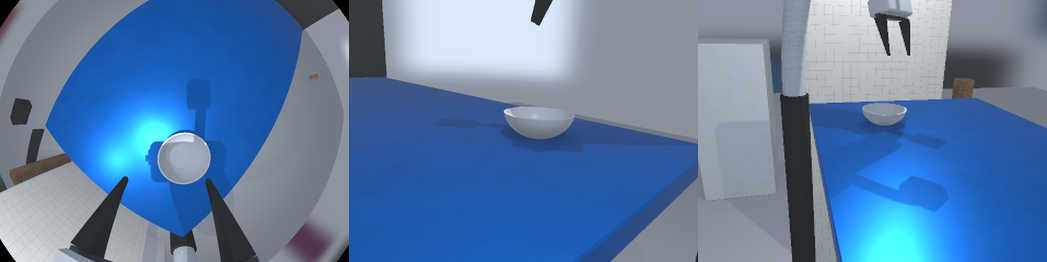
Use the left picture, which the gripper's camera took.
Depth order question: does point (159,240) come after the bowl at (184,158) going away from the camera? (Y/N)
Y
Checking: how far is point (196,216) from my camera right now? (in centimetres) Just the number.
30.8
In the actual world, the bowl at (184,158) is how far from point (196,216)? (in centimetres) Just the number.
18.5
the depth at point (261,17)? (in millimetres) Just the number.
296
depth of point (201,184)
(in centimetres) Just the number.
30.5
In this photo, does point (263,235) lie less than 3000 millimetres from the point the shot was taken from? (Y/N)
Y
